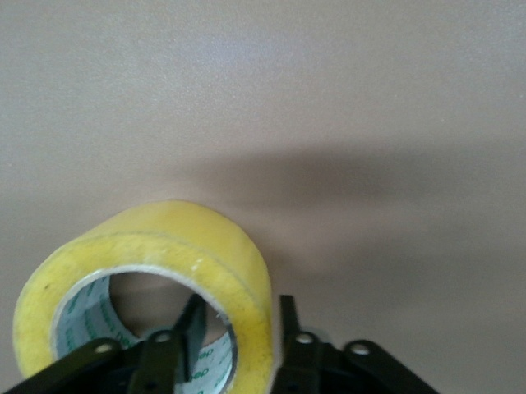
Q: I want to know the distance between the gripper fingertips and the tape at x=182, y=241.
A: 6 centimeters
